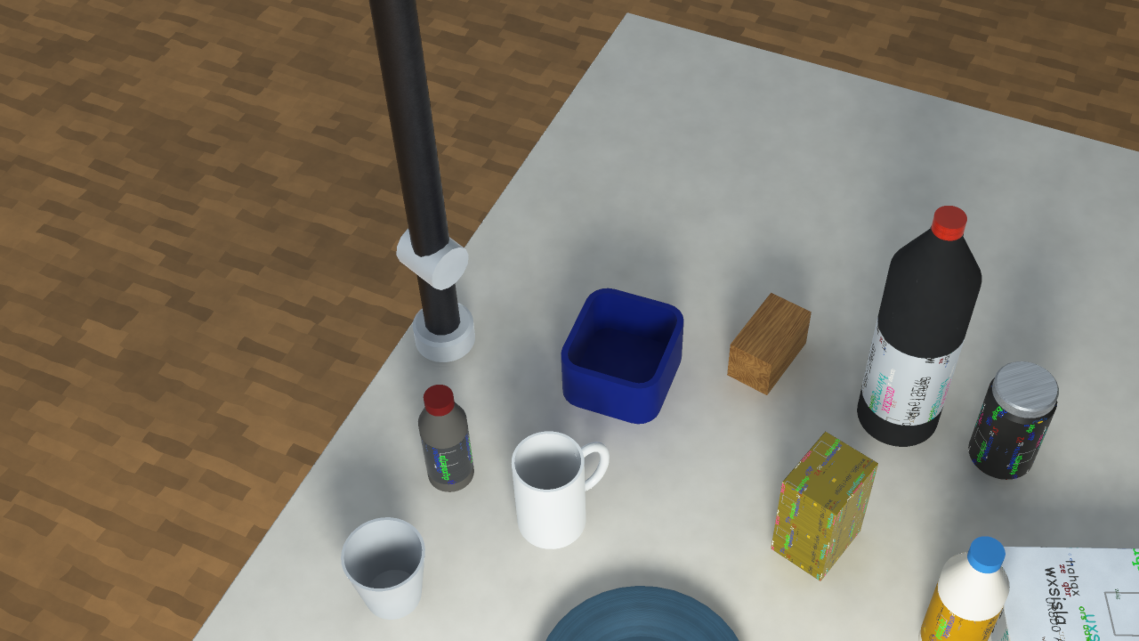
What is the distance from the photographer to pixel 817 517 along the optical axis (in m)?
1.310

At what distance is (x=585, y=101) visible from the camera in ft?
6.062

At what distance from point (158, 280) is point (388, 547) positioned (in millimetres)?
1373

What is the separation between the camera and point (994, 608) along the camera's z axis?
1.224m

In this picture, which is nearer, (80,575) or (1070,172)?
(1070,172)

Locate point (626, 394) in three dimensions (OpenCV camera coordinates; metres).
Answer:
(0.061, 0.080, 1.476)

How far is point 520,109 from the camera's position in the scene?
285.8 centimetres

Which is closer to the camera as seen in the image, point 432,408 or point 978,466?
point 432,408

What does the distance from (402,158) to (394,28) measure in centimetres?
16.3

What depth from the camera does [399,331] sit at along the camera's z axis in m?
2.488

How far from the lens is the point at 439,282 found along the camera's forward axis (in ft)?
4.806

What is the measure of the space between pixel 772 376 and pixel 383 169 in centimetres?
142.2

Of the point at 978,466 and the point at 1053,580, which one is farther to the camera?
the point at 978,466

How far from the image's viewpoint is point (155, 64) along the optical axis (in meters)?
2.979

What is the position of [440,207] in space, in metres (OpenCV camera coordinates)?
(-0.132, -0.115, 1.410)

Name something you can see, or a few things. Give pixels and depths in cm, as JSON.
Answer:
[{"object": "bottle", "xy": [445, 441], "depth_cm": 138.9}, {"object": "box", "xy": [823, 505], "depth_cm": 129.3}]

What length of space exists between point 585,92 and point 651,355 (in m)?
0.461

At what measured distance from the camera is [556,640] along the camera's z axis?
1327 mm
